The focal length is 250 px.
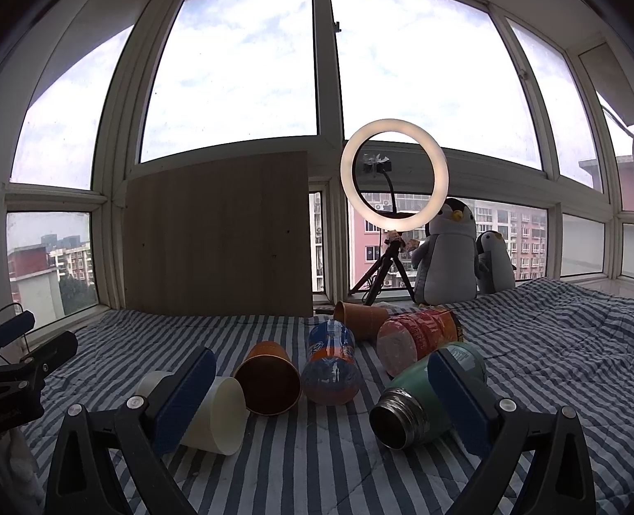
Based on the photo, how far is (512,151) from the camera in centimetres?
68.5

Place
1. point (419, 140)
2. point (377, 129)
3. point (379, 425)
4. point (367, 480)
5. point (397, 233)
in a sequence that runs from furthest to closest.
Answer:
point (397, 233)
point (377, 129)
point (419, 140)
point (379, 425)
point (367, 480)

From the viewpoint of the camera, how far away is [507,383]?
22.8 cm

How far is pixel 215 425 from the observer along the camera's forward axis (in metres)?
0.156

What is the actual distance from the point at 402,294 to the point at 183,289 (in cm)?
59.6

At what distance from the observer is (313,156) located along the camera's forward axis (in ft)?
2.057

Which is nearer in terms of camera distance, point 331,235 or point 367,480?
point 367,480

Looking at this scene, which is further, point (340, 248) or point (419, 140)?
point (340, 248)

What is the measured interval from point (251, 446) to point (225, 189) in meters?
0.561

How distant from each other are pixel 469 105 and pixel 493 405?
0.975 metres

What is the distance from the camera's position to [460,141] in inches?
26.70

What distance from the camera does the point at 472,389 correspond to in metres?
0.067

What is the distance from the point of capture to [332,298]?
687 millimetres

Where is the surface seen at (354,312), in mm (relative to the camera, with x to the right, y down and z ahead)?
(62, 88, 404)

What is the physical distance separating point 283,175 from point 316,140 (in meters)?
0.143

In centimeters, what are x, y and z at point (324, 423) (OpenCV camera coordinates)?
(0.7, 17.0, 22.0)

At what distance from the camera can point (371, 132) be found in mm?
504

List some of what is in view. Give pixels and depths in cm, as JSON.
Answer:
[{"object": "red-labelled bottle", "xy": [414, 340], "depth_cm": 26.5}, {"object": "white cup", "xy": [221, 414], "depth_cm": 17.0}, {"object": "orange paper cup", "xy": [270, 381], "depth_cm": 25.6}, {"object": "soda bottle", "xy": [332, 369], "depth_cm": 24.6}, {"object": "green flask", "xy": [418, 406], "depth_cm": 16.5}]
